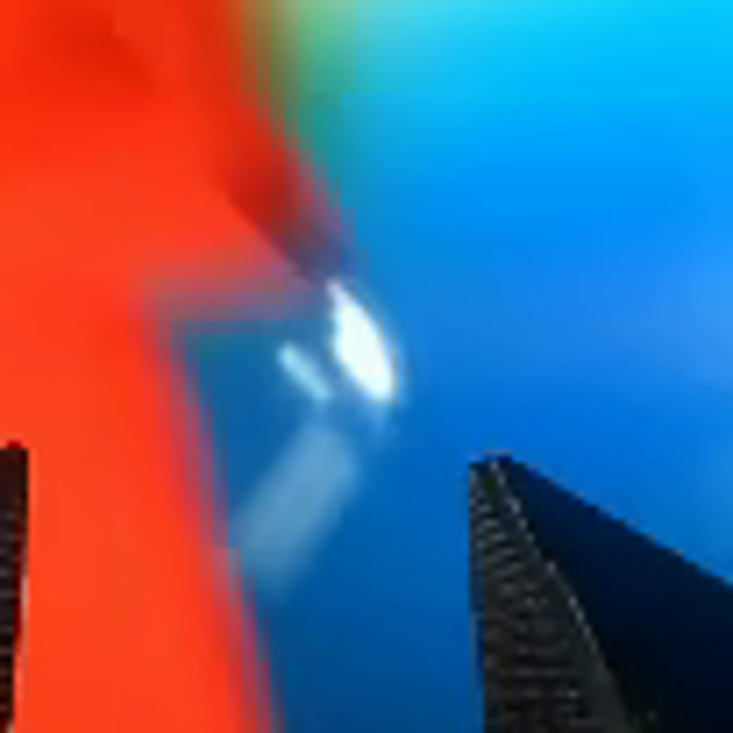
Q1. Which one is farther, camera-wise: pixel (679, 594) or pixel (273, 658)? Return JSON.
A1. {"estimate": "pixel (273, 658)"}

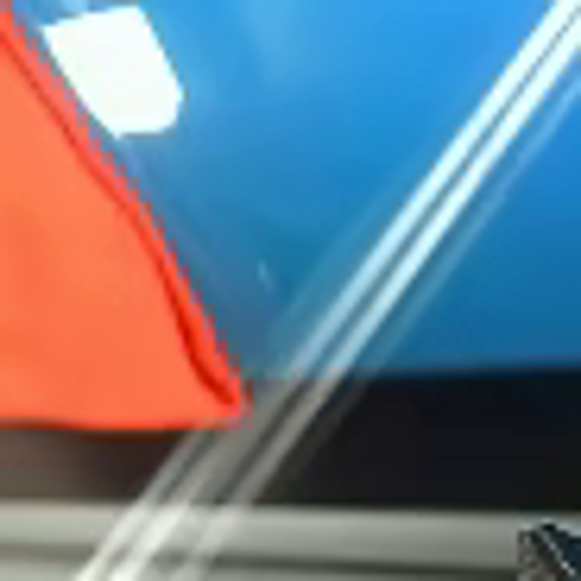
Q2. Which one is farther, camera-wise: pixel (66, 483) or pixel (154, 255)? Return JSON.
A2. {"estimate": "pixel (66, 483)"}

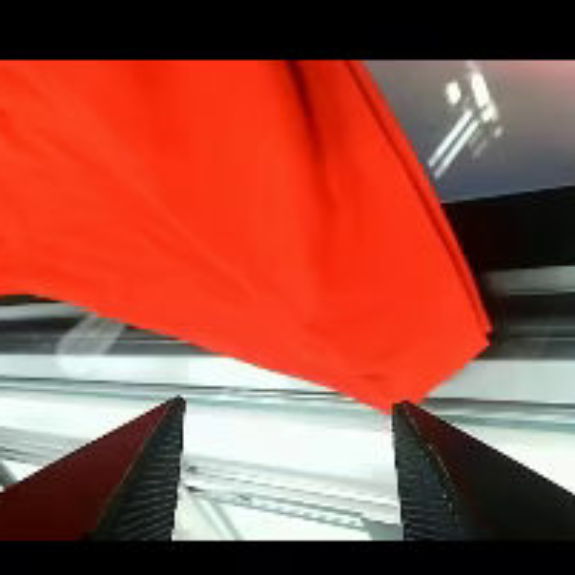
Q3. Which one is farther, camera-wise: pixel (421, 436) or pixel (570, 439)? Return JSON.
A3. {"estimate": "pixel (570, 439)"}

